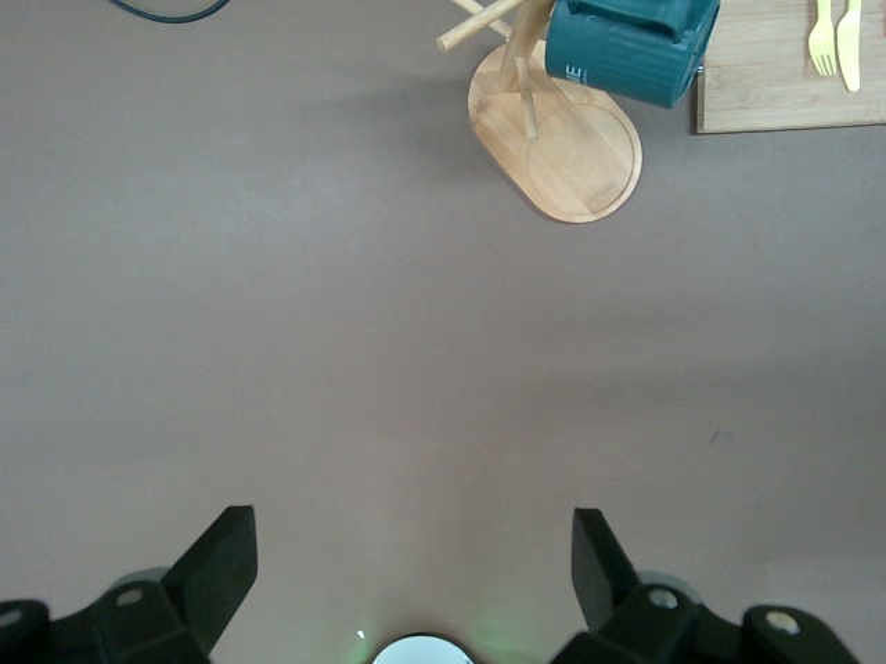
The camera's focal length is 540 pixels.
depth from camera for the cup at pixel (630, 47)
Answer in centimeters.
35.3 centimetres
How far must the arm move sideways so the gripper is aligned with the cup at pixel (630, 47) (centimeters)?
Right: 13.1 centimetres
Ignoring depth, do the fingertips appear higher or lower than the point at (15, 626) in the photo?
Higher
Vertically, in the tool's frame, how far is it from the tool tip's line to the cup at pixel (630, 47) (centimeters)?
Up: 23.7 centimetres
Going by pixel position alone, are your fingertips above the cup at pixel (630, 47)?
No
